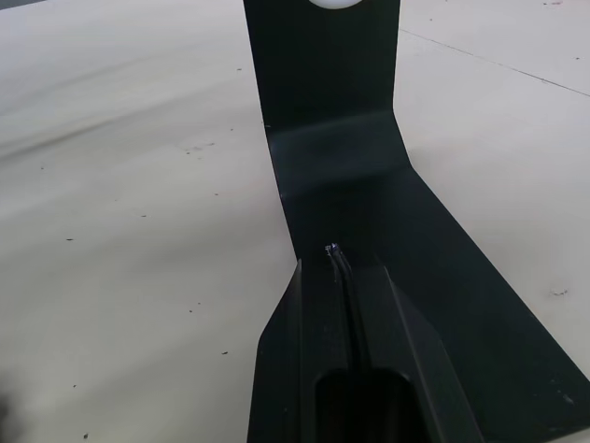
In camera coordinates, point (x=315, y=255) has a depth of 11.0cm.
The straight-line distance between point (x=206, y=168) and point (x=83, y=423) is 10.2cm.
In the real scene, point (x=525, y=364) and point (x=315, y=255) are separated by 5.8cm, point to point.
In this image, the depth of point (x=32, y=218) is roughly 14.6cm.
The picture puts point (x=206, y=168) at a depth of 15.9cm.
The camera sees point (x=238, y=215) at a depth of 13.5cm.
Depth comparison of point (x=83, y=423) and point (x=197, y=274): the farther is point (x=197, y=274).
